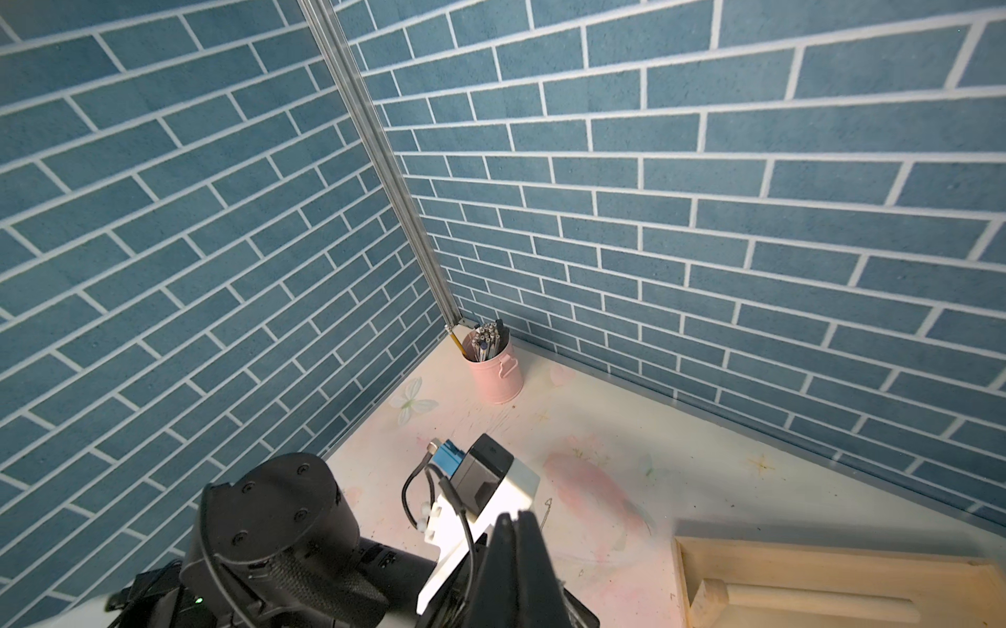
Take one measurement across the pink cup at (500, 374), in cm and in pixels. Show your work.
Actual size: about 8.2 cm
Edge pixels: (476, 384), (518, 367)
Size in the image = sqrt((518 - 476)^2 + (384 - 367)^2) = 45 px
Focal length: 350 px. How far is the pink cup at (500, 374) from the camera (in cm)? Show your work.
Distance = focal length * actual size / size in the image = 350 * 8.2 / 45 = 63.8 cm
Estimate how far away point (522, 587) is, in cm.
6.8
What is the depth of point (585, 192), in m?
0.48
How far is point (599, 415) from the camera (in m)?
0.62
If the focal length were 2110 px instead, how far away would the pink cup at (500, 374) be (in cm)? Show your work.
Distance = focal length * actual size / size in the image = 2110 * 8.2 / 45 = 384.5 cm
